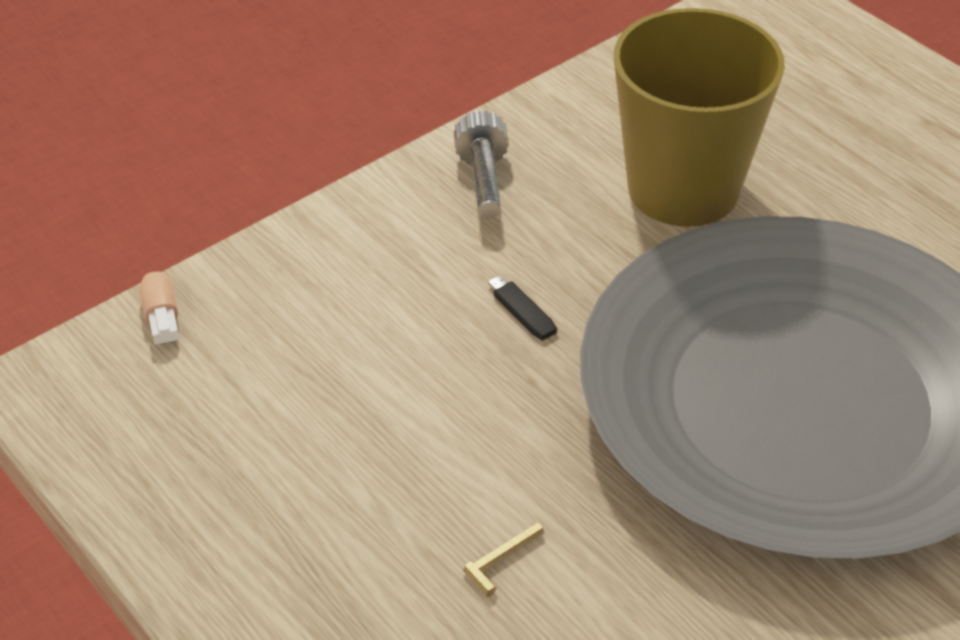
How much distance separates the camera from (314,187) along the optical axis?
1.962m

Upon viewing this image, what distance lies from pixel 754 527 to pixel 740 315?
0.448ft

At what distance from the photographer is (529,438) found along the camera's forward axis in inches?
27.88

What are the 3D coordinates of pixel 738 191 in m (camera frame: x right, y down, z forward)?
(0.132, -0.065, 0.801)

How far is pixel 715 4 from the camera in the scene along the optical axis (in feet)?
3.078

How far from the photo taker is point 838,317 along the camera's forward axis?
2.473 feet

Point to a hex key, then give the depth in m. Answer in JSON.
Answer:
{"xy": [497, 557], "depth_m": 0.658}

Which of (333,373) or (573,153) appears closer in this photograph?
(333,373)

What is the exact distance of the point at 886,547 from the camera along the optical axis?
63.9 cm

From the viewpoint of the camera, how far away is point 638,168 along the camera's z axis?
78.8 cm

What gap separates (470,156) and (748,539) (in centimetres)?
28.3

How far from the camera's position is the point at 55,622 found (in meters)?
1.525

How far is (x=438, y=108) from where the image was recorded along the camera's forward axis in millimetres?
2069

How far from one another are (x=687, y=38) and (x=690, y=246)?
0.369 ft

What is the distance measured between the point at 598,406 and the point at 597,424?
0.037ft

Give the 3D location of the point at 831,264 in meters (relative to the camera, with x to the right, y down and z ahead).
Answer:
(0.171, -0.027, 0.765)

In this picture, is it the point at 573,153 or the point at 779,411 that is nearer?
the point at 779,411

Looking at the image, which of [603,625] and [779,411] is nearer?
[603,625]

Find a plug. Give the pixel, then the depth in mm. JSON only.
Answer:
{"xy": [523, 308], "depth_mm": 757}
